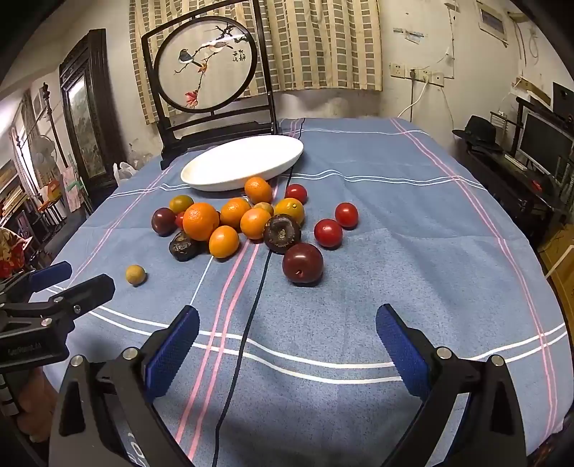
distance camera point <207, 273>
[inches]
9.4
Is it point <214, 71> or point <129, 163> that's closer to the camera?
point <214, 71>
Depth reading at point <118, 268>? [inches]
10.4
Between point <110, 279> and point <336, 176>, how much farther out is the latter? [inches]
9.5
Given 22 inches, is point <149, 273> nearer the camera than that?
Yes.
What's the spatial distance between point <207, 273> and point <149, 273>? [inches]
3.6
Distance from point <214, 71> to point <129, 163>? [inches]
54.9
